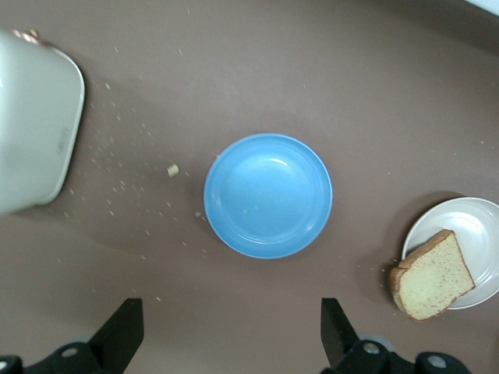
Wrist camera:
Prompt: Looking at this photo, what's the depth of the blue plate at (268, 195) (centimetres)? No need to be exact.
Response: 48 centimetres

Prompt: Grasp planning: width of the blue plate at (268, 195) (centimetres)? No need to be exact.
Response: 20 centimetres

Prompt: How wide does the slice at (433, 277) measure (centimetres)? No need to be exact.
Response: 14 centimetres

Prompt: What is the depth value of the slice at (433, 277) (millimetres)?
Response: 481 millimetres

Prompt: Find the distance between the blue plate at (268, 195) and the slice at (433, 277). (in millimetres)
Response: 297 millimetres

